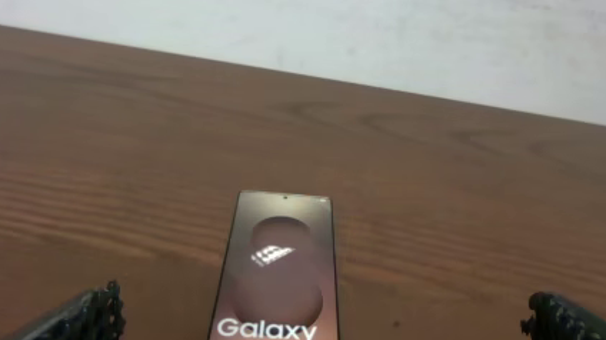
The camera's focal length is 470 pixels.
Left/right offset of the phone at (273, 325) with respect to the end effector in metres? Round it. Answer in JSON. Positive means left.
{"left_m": 0.04}
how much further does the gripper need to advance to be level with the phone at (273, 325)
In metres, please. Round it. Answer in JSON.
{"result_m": 0.13}
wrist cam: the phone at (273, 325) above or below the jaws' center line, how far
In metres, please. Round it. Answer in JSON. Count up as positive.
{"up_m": -0.14}
